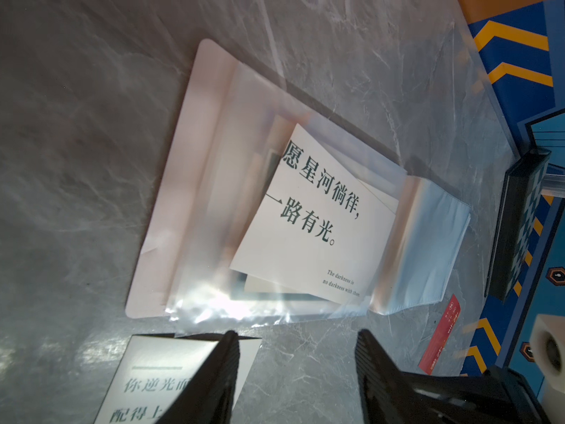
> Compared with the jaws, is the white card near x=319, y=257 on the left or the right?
Looks like right.
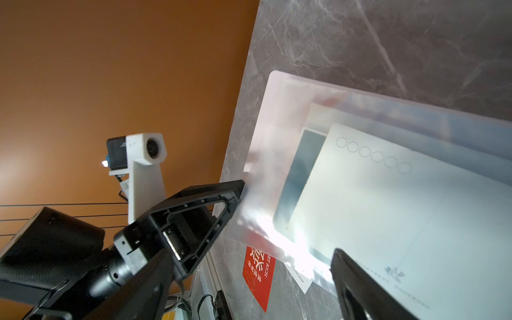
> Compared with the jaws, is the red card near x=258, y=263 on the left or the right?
Looks like right.
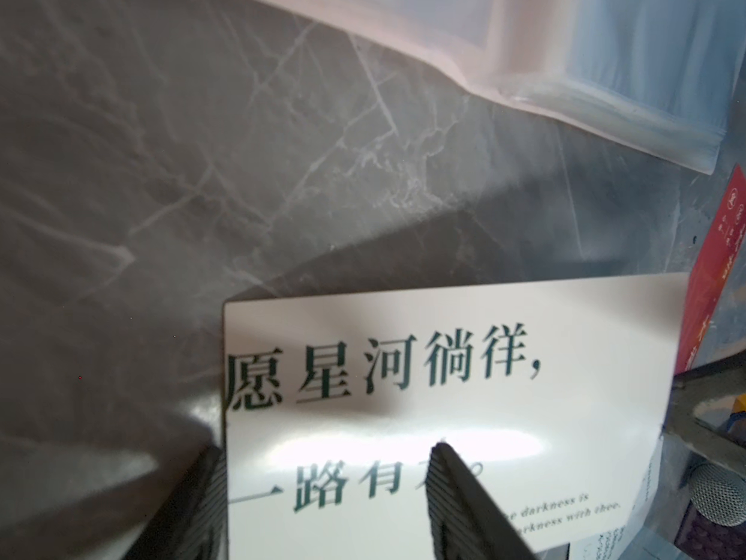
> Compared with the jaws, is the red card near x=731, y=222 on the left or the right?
Looks like right.
